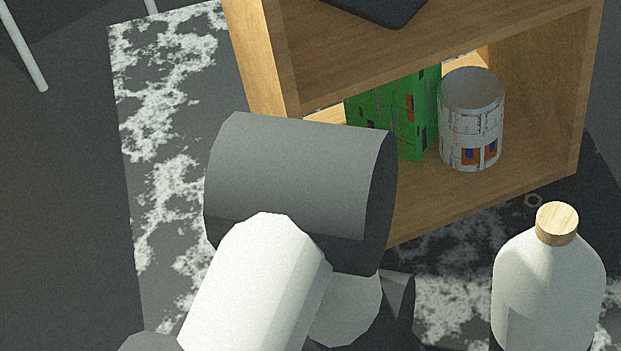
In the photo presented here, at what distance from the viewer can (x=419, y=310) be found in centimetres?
98.1

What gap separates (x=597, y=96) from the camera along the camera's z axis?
7.525ft

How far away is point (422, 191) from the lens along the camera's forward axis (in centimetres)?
106.0

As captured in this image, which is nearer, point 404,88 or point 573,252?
point 573,252

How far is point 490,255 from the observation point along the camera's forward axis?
1012mm

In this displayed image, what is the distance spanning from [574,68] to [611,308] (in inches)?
10.04

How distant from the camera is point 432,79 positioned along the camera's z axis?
102.1cm

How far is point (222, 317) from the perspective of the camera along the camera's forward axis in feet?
1.944

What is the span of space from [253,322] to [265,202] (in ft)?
0.266

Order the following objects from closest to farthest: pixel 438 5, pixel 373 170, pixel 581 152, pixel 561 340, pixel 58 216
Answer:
1. pixel 373 170
2. pixel 561 340
3. pixel 438 5
4. pixel 581 152
5. pixel 58 216

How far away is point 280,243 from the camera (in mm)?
607

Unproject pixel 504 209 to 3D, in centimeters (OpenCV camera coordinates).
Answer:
(22.5, 3.9, 104.7)

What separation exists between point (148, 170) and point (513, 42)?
0.478m

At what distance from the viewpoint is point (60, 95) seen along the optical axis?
2.547m

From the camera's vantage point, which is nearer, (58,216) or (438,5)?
(438,5)

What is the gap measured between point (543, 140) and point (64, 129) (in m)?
1.678

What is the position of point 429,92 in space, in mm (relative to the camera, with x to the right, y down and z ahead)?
(135, -94, 1030)

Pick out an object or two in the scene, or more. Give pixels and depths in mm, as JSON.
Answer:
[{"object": "can", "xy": [470, 118], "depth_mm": 989}, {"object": "bottle", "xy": [546, 287], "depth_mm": 686}]
